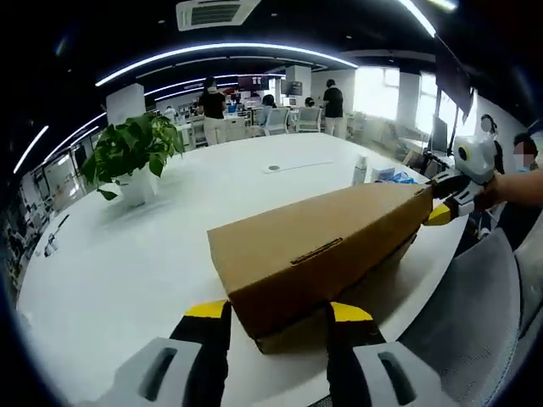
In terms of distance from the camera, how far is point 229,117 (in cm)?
273.3

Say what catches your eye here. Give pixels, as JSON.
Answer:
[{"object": "grey mesh chair", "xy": [475, 315]}, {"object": "white table", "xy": [110, 264]}, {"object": "potted plant", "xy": [127, 152]}]

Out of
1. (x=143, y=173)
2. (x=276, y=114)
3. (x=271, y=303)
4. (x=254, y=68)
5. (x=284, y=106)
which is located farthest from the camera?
(x=254, y=68)

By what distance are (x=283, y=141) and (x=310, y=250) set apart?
988 millimetres

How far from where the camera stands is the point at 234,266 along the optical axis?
4.30 inches

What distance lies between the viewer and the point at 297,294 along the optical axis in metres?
0.100

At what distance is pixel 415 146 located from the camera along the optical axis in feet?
5.167

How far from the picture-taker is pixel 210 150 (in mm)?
879

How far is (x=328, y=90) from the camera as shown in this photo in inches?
105.99

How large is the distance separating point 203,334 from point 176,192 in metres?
0.559

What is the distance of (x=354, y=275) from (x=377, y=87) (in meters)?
5.394

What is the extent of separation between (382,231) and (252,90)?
339.3 cm

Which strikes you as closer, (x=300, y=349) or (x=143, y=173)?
(x=300, y=349)

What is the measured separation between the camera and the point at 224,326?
0.080 m

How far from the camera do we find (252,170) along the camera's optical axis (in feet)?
2.033

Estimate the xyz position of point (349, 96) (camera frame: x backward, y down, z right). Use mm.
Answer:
(-4015, -3667, 2032)

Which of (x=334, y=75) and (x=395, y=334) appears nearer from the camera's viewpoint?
(x=395, y=334)

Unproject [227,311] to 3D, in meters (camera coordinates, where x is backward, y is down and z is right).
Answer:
(-0.094, 0.054, -0.031)
